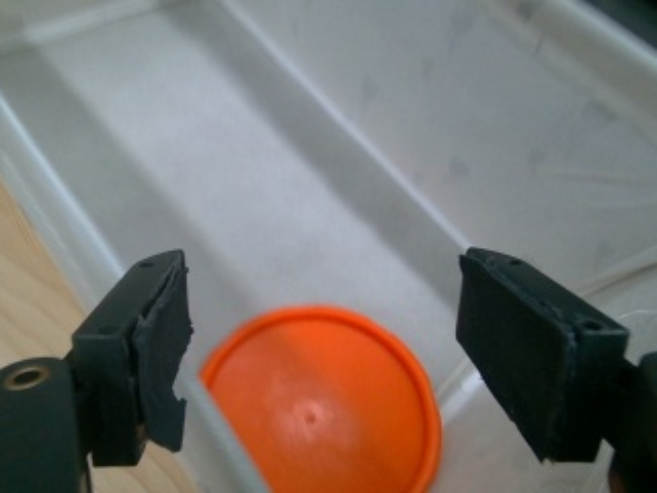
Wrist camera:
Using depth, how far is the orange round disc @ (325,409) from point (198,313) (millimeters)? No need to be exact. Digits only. 109
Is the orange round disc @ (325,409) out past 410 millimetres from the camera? No.
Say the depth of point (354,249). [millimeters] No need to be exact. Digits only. 362
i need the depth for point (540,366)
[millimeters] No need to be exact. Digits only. 78
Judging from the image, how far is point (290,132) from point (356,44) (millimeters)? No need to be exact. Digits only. 92
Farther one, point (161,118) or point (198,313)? point (161,118)
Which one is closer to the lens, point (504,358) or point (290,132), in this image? point (504,358)
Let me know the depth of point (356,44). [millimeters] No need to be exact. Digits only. 377
